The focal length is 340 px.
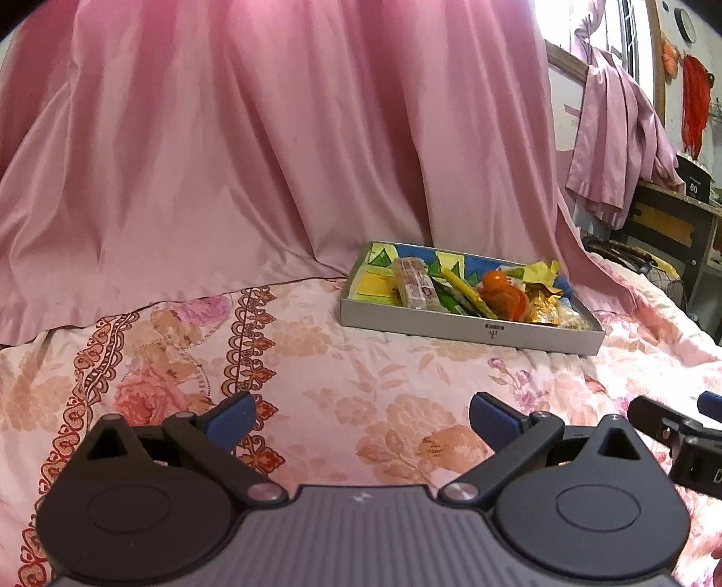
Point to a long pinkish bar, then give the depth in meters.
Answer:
[413, 282], 0.424 meters

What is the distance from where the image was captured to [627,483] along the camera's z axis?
4.8 centimetres

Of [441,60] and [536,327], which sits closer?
[536,327]

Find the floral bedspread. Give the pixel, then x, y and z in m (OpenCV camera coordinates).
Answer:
(316, 361), at (-0.047, 0.049, 0.334)

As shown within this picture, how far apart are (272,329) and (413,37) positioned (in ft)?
1.588

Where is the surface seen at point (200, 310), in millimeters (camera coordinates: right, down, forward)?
(-196, -4, 370)

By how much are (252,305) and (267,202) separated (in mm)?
208

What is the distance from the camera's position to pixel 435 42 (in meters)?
0.389

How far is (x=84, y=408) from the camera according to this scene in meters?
0.213

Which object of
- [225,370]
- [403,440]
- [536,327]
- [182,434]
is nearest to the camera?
[182,434]

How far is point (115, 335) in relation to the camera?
0.983 feet

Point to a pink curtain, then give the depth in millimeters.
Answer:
(271, 136), 426 millimeters

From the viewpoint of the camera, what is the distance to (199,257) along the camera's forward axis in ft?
1.574

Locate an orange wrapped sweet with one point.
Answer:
(501,294)

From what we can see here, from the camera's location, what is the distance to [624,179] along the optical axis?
2.078 feet

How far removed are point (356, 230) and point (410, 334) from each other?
0.255 meters

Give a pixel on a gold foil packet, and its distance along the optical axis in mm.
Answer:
(544, 307), 408 mm

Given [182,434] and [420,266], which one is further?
[420,266]

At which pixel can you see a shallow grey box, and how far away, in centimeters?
[469,328], 37.6 centimeters

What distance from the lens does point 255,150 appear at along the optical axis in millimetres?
462

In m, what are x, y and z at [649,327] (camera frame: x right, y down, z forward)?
(0.491, 0.024, 0.418)

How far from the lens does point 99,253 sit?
0.396 meters

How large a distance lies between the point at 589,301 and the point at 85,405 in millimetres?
716
